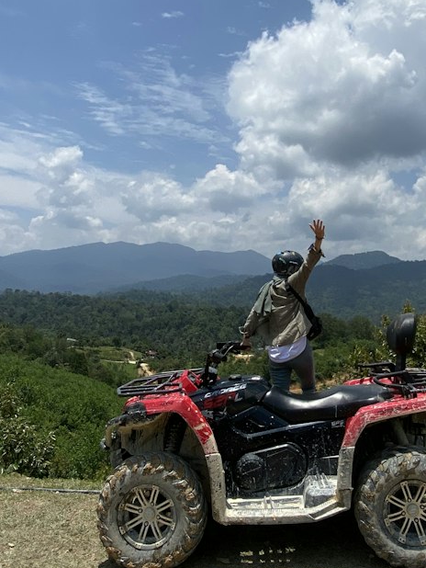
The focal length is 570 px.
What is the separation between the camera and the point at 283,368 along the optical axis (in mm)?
5569

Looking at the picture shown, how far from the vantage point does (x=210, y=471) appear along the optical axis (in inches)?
170

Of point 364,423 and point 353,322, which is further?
point 353,322

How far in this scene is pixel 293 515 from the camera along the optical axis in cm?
425

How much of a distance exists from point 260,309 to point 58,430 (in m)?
40.9

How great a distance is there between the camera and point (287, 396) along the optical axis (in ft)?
14.9

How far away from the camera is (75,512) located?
5.80 m

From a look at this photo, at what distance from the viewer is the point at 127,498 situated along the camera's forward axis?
4.44 meters

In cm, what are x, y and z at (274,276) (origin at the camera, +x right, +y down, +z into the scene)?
(66, -7, 582)

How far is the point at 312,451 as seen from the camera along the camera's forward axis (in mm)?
4464

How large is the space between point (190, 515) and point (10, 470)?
397 inches

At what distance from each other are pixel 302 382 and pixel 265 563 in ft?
5.81

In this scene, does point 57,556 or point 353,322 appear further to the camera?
point 353,322

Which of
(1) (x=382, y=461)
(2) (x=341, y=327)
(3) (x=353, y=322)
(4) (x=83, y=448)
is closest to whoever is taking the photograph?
(1) (x=382, y=461)

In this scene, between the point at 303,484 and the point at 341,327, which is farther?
the point at 341,327

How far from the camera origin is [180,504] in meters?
4.33

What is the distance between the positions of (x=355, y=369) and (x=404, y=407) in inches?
28.4

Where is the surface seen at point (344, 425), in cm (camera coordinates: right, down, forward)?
(103, 108, 438)

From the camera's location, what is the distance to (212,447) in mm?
4325

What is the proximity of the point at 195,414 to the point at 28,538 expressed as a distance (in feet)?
6.52

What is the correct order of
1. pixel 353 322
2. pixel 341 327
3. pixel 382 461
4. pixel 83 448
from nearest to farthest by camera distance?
pixel 382 461
pixel 83 448
pixel 341 327
pixel 353 322

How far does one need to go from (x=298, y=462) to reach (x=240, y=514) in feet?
1.85

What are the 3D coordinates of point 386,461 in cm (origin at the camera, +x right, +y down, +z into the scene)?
(129, 130, 415)
